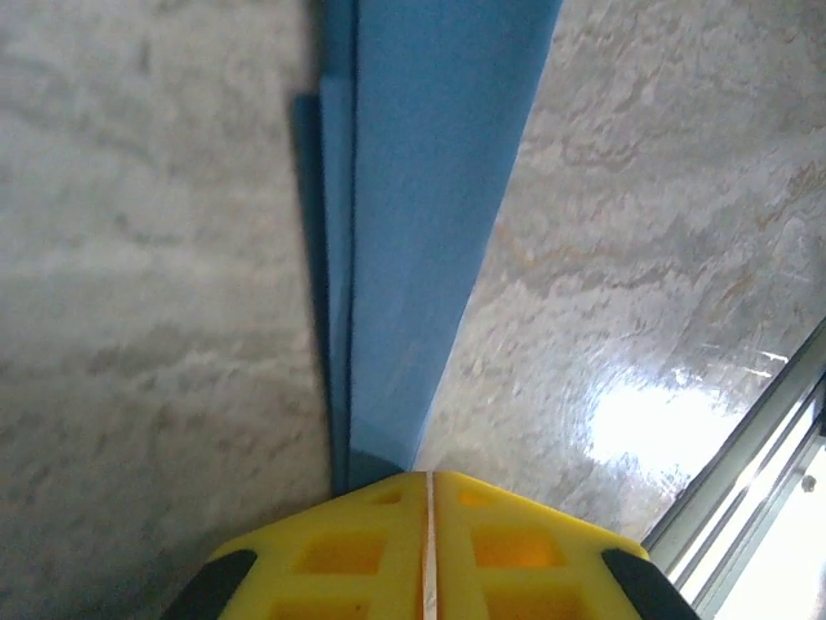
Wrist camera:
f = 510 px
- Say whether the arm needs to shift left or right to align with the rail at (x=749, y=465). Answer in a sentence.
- To grasp the rail at (x=749, y=465), the jaws have to slide right.
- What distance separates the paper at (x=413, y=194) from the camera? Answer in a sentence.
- Measured from the camera, the paper at (x=413, y=194) is 78 mm away.
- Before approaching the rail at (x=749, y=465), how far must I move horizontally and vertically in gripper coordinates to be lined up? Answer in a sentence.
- Aligning the claw with the rail at (x=749, y=465) in the gripper's own frame takes 147 mm to the right and 89 mm down.
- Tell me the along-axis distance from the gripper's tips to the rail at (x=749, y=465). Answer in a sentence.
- The forward distance from the fingertips along the tool axis to the rail at (x=749, y=465) is 107 mm.
